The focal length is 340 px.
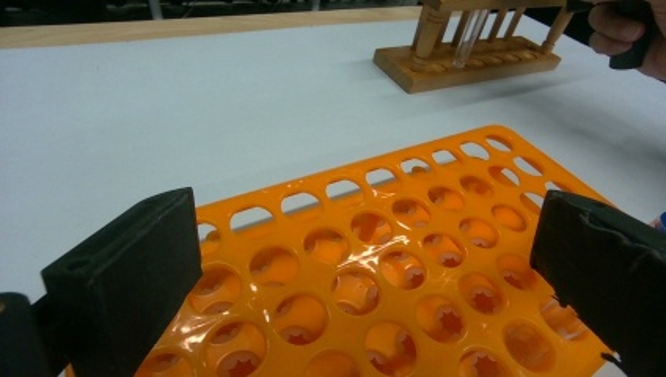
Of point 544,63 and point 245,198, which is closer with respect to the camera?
point 245,198

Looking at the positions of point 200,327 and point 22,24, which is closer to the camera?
point 200,327

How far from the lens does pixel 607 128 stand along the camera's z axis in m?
0.343

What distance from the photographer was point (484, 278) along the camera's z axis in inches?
5.47

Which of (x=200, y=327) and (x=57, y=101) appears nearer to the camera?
(x=200, y=327)

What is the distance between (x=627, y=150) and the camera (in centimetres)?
31.9

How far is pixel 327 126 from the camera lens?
0.913ft

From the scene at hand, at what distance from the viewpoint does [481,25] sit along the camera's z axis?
34.2 centimetres

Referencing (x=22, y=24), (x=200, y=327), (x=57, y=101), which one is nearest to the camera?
(x=200, y=327)

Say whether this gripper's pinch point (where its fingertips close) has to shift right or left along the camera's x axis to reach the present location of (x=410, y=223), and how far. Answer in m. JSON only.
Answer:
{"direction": "right", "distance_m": 0.026}

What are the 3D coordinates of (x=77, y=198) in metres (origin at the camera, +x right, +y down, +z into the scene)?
(-0.148, 0.005, 0.196)

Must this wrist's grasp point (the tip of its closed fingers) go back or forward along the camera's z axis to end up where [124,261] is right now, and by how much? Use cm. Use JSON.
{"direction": "back", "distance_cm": 5.2}

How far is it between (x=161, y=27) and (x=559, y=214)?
459mm

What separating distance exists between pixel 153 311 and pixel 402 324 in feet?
0.274

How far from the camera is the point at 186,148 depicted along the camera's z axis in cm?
23.7

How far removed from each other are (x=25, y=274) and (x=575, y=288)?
220 mm

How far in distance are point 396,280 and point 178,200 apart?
3.54 inches

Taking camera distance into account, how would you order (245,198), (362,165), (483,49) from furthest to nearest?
(483,49) → (362,165) → (245,198)

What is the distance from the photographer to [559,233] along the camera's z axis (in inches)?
3.15

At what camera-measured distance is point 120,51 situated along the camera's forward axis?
0.314m

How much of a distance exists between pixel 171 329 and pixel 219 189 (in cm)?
12.5

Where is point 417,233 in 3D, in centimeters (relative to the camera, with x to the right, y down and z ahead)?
(3.7, 1.9, 15.0)

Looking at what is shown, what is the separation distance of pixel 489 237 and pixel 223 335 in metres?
0.121

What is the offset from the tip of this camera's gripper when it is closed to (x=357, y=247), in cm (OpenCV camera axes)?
(0.0, 1.6, 2.6)

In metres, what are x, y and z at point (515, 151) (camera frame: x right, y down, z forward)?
(0.110, -0.023, 0.205)

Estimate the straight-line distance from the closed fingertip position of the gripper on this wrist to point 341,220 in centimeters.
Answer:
3.6

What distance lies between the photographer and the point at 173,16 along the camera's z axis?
1757 mm
